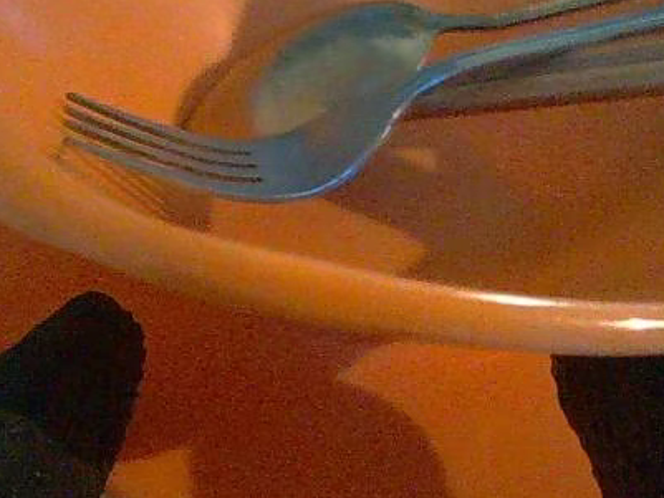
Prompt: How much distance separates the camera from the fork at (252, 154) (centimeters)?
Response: 12.7 centimeters.

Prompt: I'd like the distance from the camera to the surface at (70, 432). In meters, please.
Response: 0.074 meters.

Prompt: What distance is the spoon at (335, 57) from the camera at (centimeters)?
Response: 14.7 centimeters.

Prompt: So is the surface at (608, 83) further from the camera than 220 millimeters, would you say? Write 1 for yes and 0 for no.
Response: 0

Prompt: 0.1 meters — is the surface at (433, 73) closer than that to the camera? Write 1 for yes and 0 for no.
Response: 0

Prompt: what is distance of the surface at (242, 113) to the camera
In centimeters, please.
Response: 14.7 centimeters.

